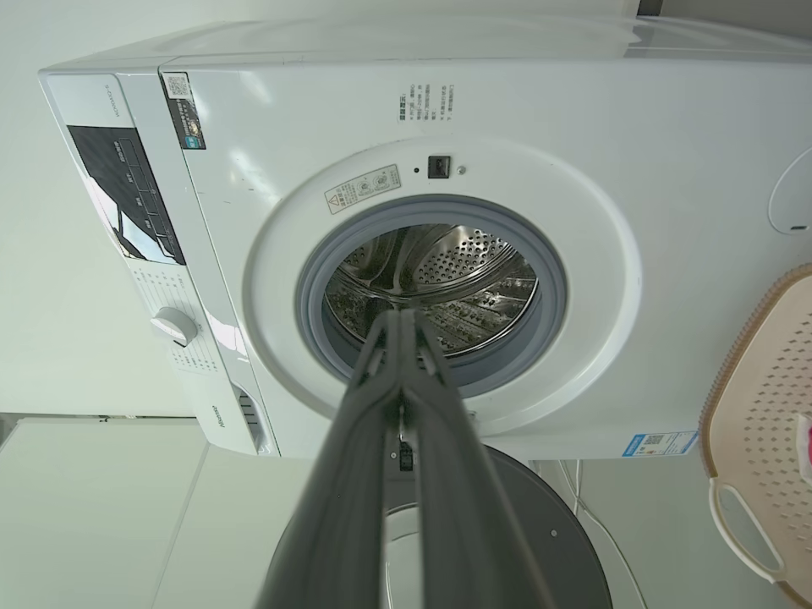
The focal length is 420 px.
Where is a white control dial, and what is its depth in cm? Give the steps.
Position in the image: (171, 320)
Edge pixels: (159, 311), (193, 338)
Apparent size = √((193 − 159)² + (338 − 311)²) = 43 px
Real size ≈ 5.3 cm
Distance = focal length × real size ÷ apparent size = 420 × 5.3 ÷ 43 = 51.8 cm
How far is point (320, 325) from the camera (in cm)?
55.0
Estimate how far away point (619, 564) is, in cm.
101.6
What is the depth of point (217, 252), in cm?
46.3
